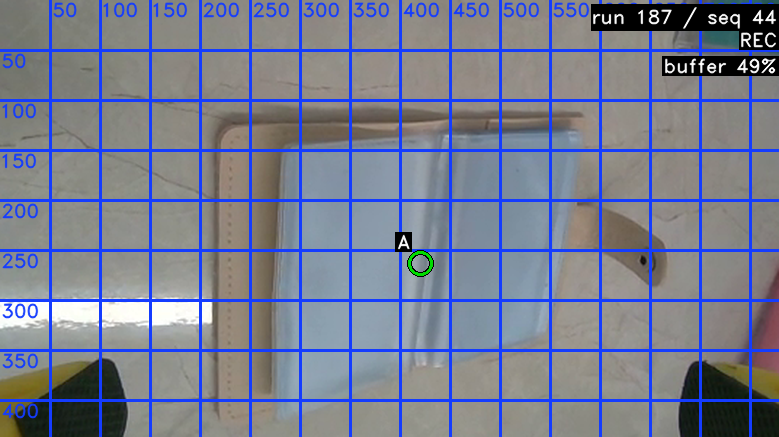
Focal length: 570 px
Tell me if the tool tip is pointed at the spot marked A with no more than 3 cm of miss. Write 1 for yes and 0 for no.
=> 0
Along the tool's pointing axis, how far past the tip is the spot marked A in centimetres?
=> Roughly 11 cm.
